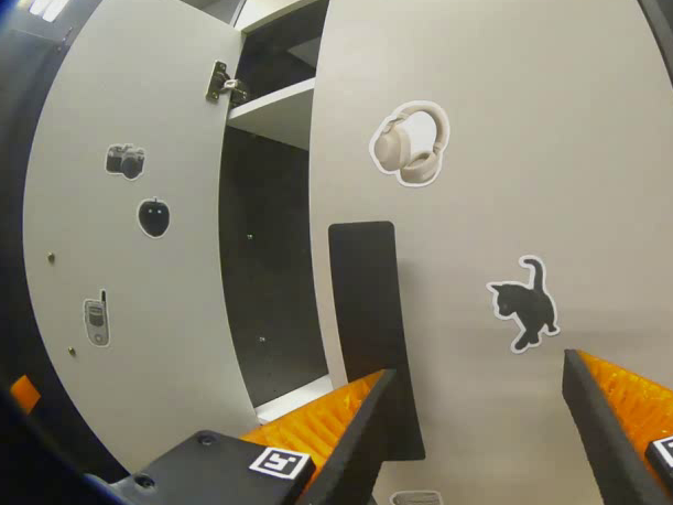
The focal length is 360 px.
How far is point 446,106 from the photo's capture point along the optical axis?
209 mm

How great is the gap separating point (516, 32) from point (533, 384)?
28.5 cm

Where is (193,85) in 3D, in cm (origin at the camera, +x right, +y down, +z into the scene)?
(-21.0, -22.6, 38.9)

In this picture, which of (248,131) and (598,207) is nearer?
(598,207)

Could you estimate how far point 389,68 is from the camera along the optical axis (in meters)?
0.230

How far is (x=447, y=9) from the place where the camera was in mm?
207

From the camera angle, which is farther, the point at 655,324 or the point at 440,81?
the point at 440,81

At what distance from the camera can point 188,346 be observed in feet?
1.300

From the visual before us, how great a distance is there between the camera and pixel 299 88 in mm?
370

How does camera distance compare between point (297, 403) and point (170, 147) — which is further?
point (297, 403)

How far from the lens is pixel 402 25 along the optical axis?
22.6 centimetres

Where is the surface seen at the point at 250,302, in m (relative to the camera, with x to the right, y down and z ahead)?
(-0.131, 0.084, 0.509)

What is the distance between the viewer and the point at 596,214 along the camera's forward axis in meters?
0.165

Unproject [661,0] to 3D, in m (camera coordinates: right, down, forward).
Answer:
(0.746, -0.746, 0.365)

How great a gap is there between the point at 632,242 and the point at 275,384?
53.2 cm

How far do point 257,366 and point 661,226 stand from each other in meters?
0.527

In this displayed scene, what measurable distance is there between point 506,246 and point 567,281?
1.84 inches

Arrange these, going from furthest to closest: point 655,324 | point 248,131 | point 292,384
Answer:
point 292,384
point 248,131
point 655,324

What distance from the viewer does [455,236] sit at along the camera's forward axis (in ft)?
0.690

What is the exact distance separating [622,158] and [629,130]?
2.3cm

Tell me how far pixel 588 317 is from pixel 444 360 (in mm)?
100

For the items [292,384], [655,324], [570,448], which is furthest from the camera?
[292,384]

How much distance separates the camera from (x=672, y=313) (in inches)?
5.55
